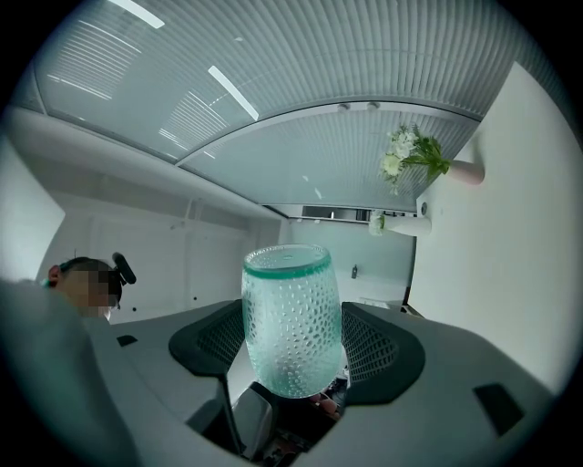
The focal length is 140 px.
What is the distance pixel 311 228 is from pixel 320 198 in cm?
125.3

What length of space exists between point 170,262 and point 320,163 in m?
2.438

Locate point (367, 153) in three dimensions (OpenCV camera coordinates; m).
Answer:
(0.361, -0.384, 0.558)

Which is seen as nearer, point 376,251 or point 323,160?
point 323,160

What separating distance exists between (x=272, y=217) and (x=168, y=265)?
1.993m

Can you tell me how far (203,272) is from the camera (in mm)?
2299

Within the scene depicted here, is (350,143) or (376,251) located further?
(376,251)

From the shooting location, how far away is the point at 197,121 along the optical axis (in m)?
0.457

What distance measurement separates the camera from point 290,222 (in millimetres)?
2724

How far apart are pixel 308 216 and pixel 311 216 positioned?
9.1 centimetres

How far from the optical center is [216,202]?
1.986m

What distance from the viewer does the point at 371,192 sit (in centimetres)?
96.5

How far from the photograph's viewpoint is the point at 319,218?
2.500m

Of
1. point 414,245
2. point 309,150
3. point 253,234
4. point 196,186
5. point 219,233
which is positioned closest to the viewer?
point 309,150

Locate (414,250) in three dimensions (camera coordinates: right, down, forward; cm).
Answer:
(199.7, 27.0, 179.8)

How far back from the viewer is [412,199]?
859 mm

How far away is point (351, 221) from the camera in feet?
7.417

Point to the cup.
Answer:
(291,315)
